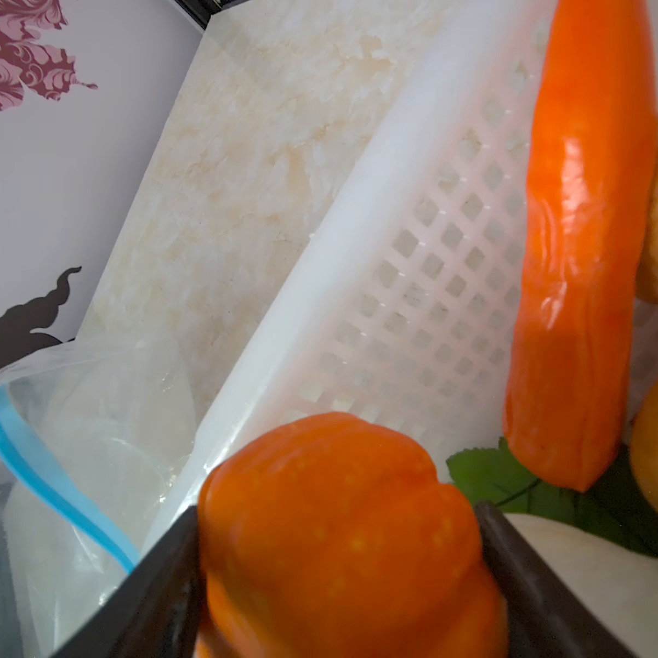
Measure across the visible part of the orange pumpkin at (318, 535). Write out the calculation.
True size ≈ 5.5 cm
Edge pixels: (199, 535), (479, 535)
Apparent size = 479 - 199 = 280 px
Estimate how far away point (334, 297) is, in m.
0.108
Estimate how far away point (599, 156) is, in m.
0.090
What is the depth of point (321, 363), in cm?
11.3
